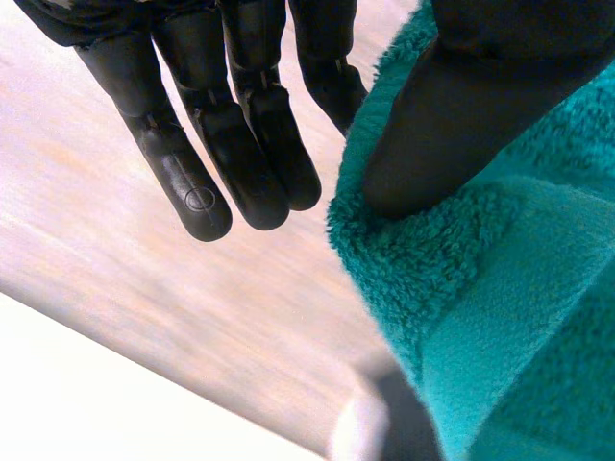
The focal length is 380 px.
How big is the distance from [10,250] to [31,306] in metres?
0.089

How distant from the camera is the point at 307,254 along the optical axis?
599 mm

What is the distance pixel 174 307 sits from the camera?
0.583m

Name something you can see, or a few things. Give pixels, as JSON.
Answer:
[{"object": "green towel", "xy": [500, 307]}]

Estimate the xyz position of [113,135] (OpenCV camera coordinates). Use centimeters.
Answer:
(-28.7, -14.4, 55.2)

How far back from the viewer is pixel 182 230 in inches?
22.61

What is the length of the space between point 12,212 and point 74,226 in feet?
0.288

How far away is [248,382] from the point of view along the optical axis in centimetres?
60.5

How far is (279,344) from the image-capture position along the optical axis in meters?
0.605

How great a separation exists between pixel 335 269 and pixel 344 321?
0.087 metres

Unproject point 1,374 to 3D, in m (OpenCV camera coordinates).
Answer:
(-0.422, 0.193, 0.514)

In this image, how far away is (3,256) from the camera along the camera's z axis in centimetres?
54.9

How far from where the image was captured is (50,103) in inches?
21.23

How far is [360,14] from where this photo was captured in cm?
57.7

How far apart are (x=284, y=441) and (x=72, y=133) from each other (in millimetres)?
568
